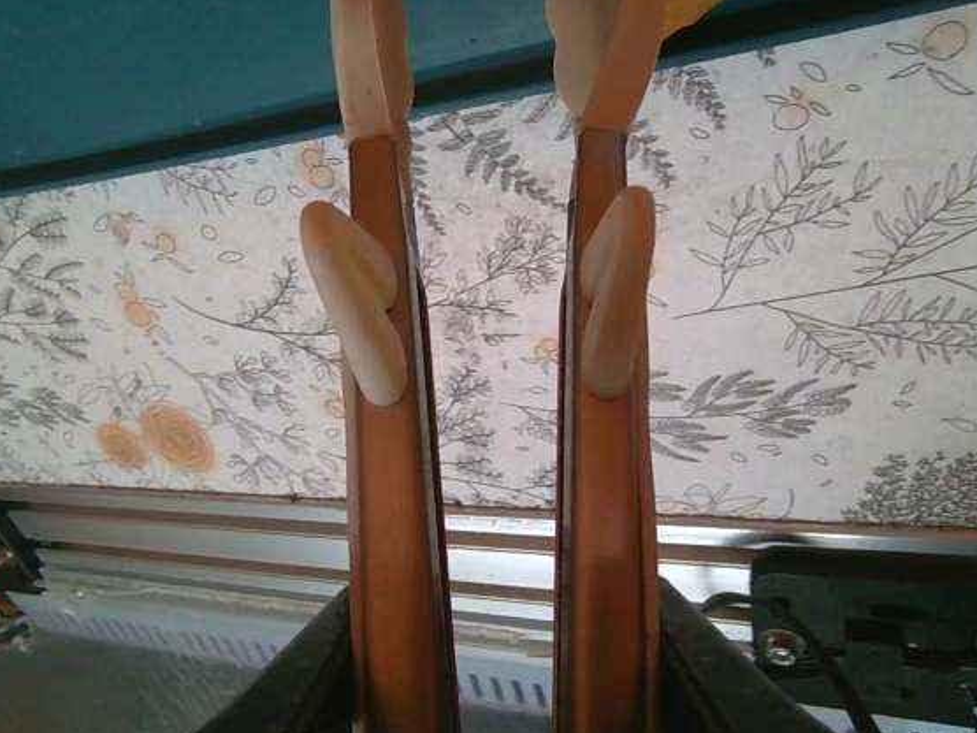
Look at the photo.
From the tips of the fingers, how far is it to the tray seen at (74,69)? (Unit: millimeters)
231 millimeters

